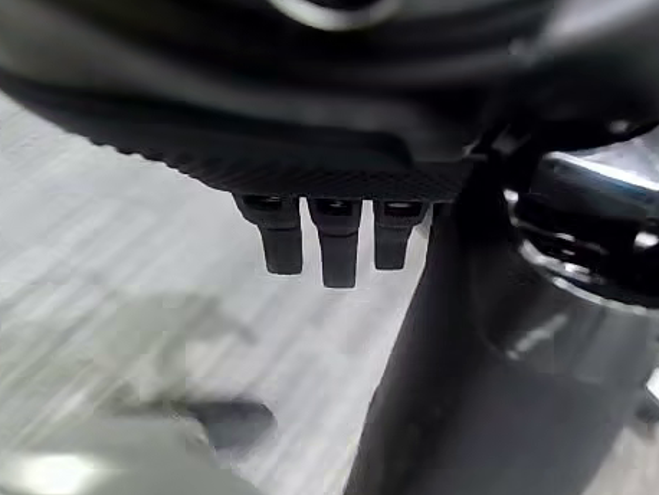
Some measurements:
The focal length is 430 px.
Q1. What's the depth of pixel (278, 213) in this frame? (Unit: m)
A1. 0.134 m

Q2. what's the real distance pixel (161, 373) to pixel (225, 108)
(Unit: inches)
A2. 23.9 in

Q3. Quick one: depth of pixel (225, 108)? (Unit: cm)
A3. 6.0 cm

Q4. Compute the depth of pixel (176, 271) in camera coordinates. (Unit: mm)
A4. 637 mm

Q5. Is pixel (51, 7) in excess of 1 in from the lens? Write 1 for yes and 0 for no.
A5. 1

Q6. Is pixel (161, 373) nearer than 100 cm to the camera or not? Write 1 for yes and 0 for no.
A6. 1

